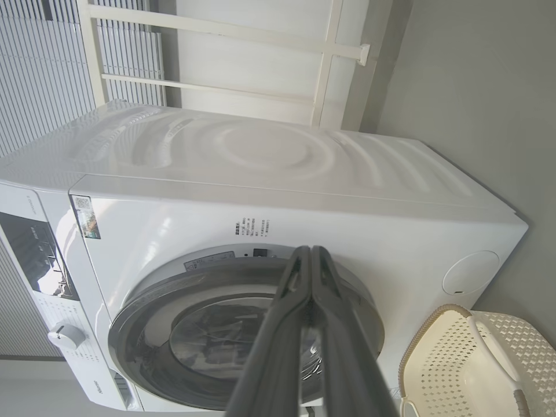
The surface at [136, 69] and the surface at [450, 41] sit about 115.8 cm from each other.
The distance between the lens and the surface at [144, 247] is 42.6 cm.
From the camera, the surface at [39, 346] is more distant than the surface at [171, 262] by 162.3 cm.
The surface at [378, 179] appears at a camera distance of 53.5 cm.
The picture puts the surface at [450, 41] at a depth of 75.0 cm.
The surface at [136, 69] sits 124.9 cm from the camera.
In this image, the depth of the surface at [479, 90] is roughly 62.7 cm.
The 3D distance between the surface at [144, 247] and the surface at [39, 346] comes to 243.6 cm.
